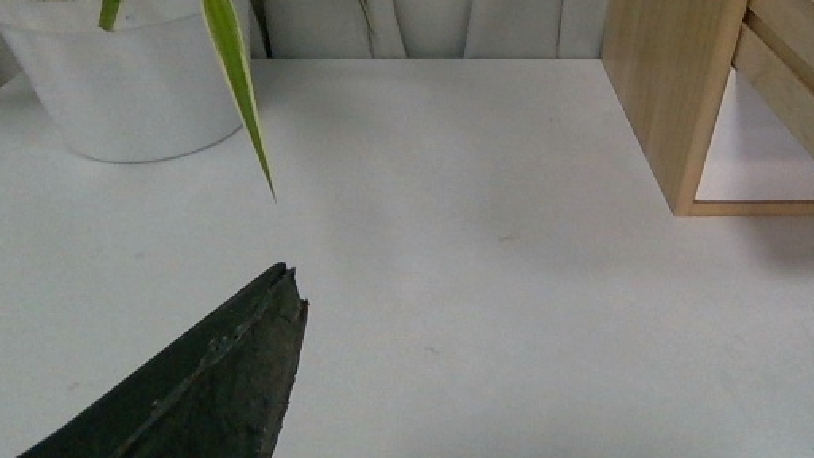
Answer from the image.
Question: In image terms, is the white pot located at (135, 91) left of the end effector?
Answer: Yes.

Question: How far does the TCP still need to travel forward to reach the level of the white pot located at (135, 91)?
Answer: 32.2 cm or so.

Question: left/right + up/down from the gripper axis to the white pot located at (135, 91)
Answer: Go 25.6 cm left and 10.7 cm down.

